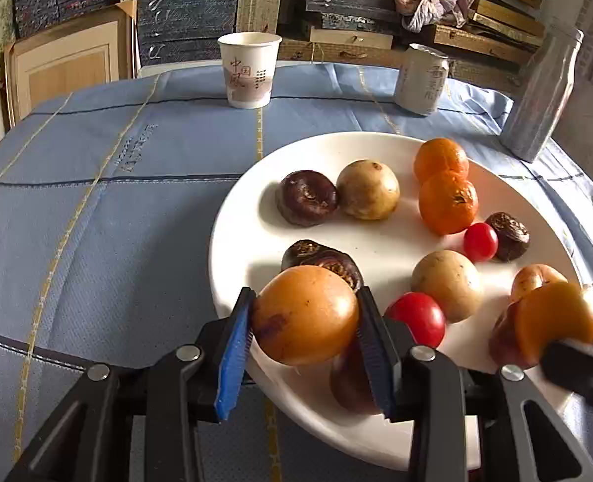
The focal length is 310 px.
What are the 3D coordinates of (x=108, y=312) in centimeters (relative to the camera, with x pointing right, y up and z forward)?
(-11.7, -4.7, 16.1)

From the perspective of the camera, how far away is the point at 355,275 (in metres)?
0.158

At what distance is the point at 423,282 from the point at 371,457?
0.321 feet

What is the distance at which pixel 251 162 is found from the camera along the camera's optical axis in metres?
0.266

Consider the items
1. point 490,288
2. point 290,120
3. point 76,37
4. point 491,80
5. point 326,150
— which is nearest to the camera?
point 490,288

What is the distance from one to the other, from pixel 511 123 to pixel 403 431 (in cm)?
41.0

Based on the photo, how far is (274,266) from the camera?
18.2 centimetres

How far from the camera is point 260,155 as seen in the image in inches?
10.85

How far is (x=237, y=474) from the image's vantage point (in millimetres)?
114

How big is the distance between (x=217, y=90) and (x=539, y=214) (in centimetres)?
39.8

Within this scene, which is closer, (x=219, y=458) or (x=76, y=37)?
(x=219, y=458)

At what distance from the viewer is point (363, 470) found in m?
0.118

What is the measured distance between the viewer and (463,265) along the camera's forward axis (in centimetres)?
15.3

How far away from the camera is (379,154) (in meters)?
0.250

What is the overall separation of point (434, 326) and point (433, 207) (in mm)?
94

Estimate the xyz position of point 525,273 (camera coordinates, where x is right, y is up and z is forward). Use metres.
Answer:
(0.147, -0.024, 0.156)

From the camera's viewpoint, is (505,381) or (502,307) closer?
(505,381)

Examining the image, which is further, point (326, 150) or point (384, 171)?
point (326, 150)

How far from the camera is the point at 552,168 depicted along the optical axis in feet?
1.076

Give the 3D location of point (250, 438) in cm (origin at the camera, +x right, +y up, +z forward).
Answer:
(-2.3, -9.8, 12.7)

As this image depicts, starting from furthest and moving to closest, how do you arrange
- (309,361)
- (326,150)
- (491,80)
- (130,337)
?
(491,80)
(326,150)
(130,337)
(309,361)

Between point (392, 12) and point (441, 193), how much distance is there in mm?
1195

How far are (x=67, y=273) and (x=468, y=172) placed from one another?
33.7cm
